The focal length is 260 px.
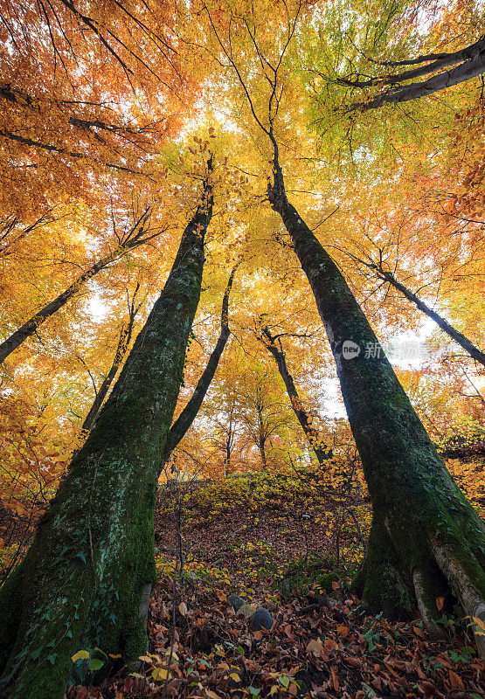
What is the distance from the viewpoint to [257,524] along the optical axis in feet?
25.4

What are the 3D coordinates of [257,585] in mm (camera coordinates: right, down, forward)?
(226, 3594, 3990)

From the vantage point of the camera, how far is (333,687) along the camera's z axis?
169cm

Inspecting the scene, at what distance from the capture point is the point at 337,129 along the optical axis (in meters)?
6.07

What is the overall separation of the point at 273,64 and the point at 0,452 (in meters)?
10.1

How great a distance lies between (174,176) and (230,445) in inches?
501

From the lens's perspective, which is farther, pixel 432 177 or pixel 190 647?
pixel 432 177

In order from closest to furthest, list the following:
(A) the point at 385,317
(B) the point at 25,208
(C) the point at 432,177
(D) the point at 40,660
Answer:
(D) the point at 40,660
(B) the point at 25,208
(C) the point at 432,177
(A) the point at 385,317

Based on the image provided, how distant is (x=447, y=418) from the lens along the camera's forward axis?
11945mm

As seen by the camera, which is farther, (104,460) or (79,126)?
(79,126)

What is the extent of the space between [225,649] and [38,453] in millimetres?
3456

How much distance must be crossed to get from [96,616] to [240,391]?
36.9 feet

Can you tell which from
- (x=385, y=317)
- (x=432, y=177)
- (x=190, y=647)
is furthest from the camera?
(x=385, y=317)

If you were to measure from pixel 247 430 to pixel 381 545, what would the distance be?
1113cm

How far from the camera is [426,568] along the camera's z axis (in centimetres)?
216

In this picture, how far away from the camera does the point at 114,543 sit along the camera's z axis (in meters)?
1.99

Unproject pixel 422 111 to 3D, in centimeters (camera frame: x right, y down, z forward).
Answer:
(405, -536, 591)

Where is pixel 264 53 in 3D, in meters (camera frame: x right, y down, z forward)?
(0.53, -7.22, 6.41)

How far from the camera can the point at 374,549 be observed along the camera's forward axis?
2543 millimetres

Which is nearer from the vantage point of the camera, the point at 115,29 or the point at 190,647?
the point at 190,647

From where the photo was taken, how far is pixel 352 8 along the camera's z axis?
5.56 m

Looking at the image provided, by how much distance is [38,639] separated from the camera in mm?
1466

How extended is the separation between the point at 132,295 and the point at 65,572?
35.7 feet
